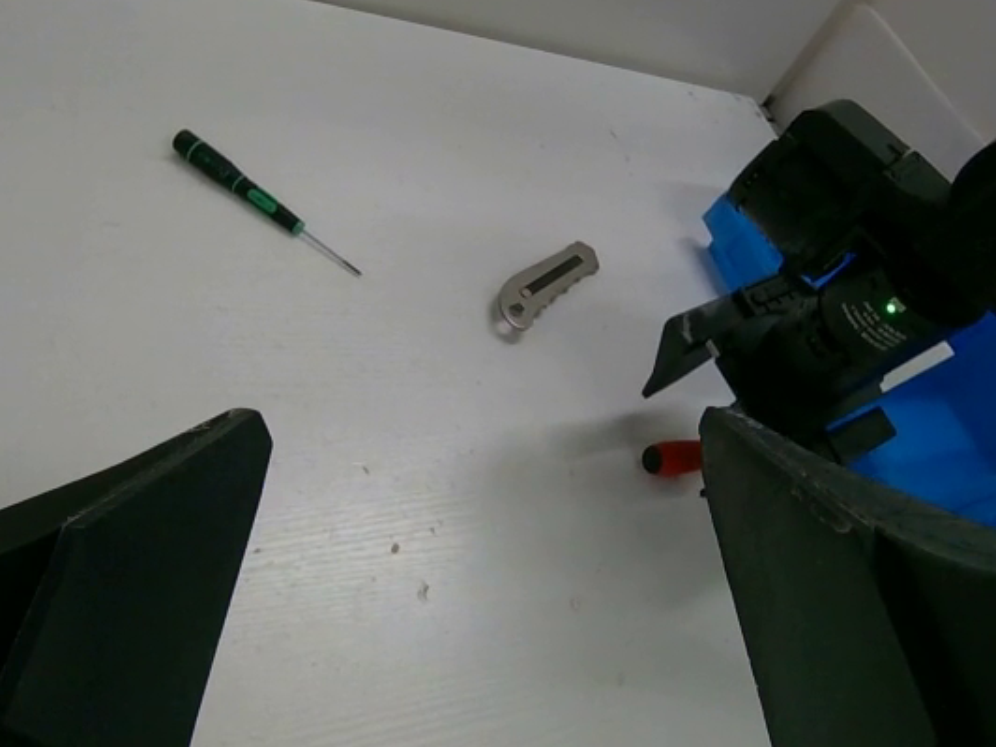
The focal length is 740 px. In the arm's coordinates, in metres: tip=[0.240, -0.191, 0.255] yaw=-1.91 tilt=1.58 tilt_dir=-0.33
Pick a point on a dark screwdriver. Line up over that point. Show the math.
Dark screwdriver: at (195, 152)
Going straight down, the gripper lands at: (271, 701)
Offset right in the image: about -0.114 m
Offset up in the image: about 0.306 m
Image right, in the arm's axes = (cos(yaw), sin(yaw)) = (cos(-1.91), sin(-1.91)) = (-0.333, -0.943)
Image up, in the arm's axes = (-sin(yaw), cos(yaw)) = (0.943, -0.333)
Move = offset right * image right + offset up * image up = -0.114 * (-0.333, -0.943) + 0.306 * (0.943, -0.333) = (0.327, 0.006) m
New position = tip + move = (0.240, -0.191) + (0.327, 0.006) = (0.567, -0.185) m
Distance to move = sqrt(0.327^2 + 0.006^2) = 0.327 m
Lined up before moving (within 0.02 m)? 0.327 >= 0.02, so no
